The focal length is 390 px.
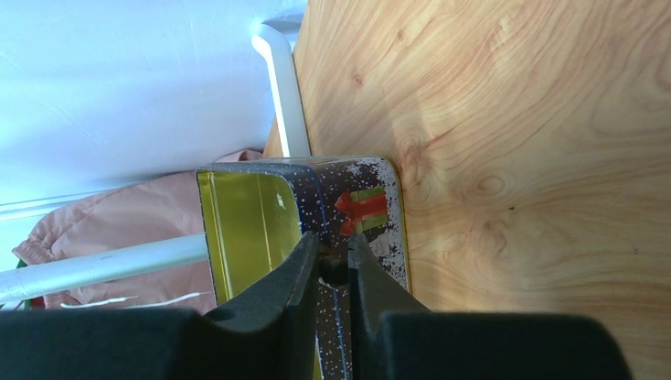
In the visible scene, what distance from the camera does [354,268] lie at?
0.103 metres

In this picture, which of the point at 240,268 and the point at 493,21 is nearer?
the point at 493,21

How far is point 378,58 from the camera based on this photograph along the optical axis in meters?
0.190

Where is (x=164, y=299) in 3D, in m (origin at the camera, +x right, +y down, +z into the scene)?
(-0.289, 0.186, 0.673)

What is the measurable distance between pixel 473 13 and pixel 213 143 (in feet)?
1.937

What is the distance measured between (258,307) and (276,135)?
1.518 ft

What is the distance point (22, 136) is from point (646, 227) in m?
0.611

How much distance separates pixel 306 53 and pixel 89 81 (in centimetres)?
24.0

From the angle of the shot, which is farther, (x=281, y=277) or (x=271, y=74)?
(x=271, y=74)

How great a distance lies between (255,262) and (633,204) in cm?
29.1

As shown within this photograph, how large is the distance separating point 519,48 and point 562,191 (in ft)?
0.131

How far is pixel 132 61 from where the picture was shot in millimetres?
380

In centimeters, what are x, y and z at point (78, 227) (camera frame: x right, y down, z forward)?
(-45.6, 6.7, 71.1)

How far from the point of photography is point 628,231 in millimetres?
82

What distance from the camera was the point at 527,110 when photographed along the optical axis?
0.105 meters

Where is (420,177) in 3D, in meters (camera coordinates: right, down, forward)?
(0.037, -0.005, 0.169)

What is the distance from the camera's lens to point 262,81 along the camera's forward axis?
0.473 m

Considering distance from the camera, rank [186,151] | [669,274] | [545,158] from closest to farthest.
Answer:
[669,274] < [545,158] < [186,151]

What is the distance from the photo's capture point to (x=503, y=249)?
0.124m

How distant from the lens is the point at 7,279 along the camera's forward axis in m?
0.296

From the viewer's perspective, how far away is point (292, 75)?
354mm

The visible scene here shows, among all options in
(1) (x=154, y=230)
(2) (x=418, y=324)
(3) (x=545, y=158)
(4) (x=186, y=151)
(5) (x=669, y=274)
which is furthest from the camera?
(1) (x=154, y=230)

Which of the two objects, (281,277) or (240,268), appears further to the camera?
(240,268)
